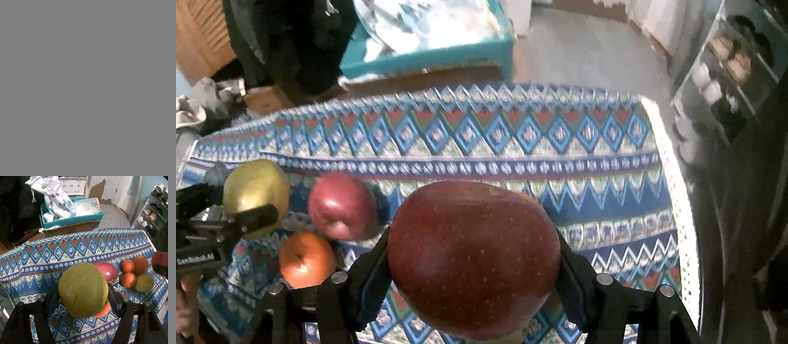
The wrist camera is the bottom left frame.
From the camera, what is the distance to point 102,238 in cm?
26.4

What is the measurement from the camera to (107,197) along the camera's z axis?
124.4cm

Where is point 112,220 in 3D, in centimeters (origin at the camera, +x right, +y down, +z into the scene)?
(42.8, -59.0, 102.5)

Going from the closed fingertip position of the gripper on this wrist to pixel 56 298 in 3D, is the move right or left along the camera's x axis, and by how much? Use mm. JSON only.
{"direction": "left", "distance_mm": 31}

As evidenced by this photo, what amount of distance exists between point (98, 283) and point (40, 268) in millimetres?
169

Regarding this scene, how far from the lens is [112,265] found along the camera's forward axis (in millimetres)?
176

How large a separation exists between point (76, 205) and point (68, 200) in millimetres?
123

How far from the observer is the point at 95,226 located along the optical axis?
0.481 metres

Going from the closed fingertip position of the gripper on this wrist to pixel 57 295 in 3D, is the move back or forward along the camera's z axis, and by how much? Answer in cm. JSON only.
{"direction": "back", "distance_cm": 4.5}

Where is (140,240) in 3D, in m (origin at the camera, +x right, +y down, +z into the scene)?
(0.289, -0.100, 0.321)

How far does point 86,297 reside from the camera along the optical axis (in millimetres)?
73

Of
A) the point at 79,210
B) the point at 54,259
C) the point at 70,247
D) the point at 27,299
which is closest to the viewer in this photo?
the point at 27,299

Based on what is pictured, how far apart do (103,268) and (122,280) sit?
0.304 ft

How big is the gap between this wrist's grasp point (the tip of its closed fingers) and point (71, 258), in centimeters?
11.5

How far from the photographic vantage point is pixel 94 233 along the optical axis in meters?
0.257

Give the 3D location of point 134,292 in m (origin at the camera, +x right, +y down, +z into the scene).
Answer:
(0.174, 0.108, 0.212)

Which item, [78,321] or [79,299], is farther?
[78,321]

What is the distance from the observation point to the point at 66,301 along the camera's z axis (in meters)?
0.076

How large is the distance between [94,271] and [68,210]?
0.427 m

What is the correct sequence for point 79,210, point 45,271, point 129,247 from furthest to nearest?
1. point 79,210
2. point 129,247
3. point 45,271

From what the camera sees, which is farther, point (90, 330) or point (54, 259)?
point (54, 259)

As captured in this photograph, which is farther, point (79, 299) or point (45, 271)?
point (45, 271)

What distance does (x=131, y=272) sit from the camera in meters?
0.216

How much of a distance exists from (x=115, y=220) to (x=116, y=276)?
114.7 cm

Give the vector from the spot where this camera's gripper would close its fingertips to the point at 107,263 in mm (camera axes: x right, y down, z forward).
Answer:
(55, -32, 50)

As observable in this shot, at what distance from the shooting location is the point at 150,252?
0.975ft

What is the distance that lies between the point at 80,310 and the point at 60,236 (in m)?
0.222
